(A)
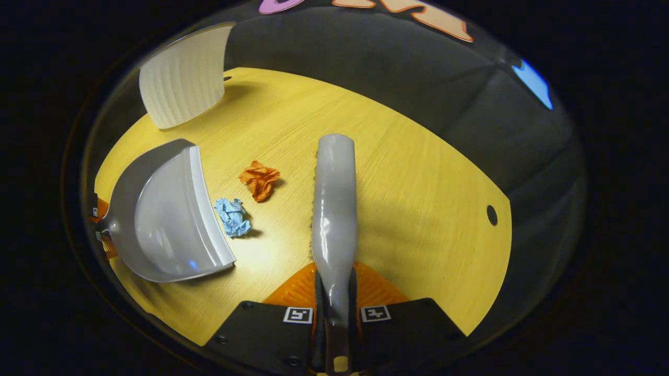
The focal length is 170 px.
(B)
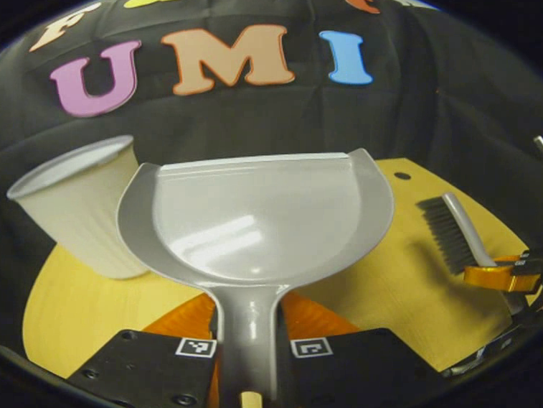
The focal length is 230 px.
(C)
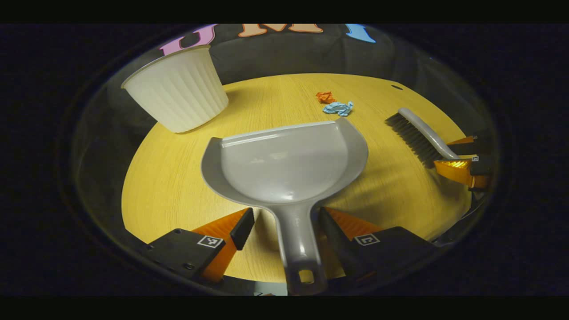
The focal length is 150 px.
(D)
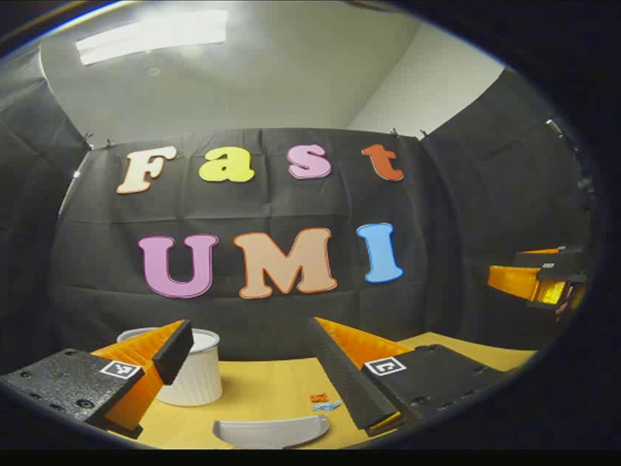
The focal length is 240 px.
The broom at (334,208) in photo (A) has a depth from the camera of 11.8 cm.
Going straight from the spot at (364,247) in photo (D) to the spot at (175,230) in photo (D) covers 72.6 cm.
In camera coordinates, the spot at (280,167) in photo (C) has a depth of 17.0 cm.
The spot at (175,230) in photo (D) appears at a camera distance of 74.3 cm.
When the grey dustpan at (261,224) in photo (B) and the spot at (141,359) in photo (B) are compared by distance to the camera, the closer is the spot at (141,359) in photo (B).
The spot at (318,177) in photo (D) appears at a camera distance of 90.4 cm.
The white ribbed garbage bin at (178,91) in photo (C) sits 17.0 cm from the camera.
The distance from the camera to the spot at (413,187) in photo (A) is 23.4 cm.
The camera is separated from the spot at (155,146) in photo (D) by 76.9 cm.
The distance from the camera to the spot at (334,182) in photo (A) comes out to 12.4 cm.
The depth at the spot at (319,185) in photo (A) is 12.5 cm.
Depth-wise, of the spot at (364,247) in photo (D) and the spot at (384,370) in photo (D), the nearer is the spot at (384,370) in photo (D).
